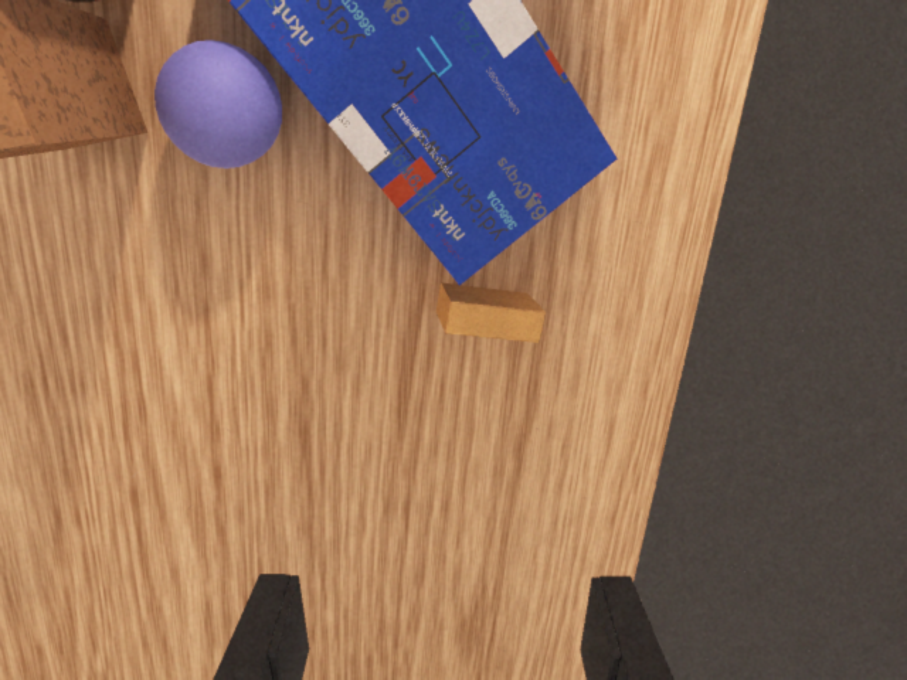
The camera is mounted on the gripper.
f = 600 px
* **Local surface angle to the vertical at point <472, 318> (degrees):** 90
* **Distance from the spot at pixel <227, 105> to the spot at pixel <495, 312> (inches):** 6.6
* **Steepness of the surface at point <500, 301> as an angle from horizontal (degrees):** 89
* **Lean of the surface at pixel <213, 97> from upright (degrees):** 81
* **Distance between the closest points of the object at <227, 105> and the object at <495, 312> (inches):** 4.7
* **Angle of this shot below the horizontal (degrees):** 67
